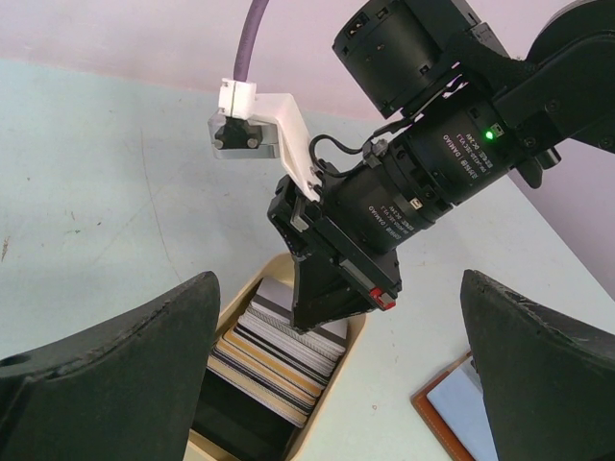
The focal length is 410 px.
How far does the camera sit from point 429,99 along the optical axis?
0.219 m

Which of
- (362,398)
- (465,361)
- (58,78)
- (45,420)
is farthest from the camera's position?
(58,78)

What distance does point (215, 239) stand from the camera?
1.361 feet

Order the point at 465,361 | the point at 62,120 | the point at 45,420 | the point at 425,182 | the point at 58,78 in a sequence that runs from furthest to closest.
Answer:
the point at 58,78, the point at 62,120, the point at 465,361, the point at 425,182, the point at 45,420

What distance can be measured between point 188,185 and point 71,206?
11.1 cm

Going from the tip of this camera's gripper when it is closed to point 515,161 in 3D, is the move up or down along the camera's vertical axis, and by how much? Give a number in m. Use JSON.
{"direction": "up", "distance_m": 0.056}

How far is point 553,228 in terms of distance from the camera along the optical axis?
774 mm

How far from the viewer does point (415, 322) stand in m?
0.437

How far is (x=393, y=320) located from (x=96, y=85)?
0.435 m

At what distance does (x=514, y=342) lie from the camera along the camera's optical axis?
0.099 meters

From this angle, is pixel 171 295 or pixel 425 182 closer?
pixel 171 295

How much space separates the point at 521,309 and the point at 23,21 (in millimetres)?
549

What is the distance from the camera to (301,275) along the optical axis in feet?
0.936

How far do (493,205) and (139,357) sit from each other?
701mm

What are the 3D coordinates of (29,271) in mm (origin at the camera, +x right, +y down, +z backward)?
(-208, 31, -328)

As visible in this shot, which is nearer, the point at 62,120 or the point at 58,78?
the point at 62,120

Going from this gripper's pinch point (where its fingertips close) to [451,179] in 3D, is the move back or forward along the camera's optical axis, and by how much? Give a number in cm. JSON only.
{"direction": "forward", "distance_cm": 7.7}

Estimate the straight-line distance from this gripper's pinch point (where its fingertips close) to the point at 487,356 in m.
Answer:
0.055

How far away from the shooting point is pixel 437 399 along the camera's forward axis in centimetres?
37.0

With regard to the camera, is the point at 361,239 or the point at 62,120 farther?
the point at 62,120

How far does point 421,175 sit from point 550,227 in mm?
620

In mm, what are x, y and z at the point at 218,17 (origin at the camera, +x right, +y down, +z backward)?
(-106, -257, -508)

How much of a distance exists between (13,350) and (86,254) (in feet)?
0.293

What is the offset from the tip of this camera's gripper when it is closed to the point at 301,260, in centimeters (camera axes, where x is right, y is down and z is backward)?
(-1.5, 0.2, -12.4)

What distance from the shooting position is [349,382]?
1.181 feet

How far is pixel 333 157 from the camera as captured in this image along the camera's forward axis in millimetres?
596

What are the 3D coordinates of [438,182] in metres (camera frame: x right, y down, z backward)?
(0.075, -0.027, -0.228)
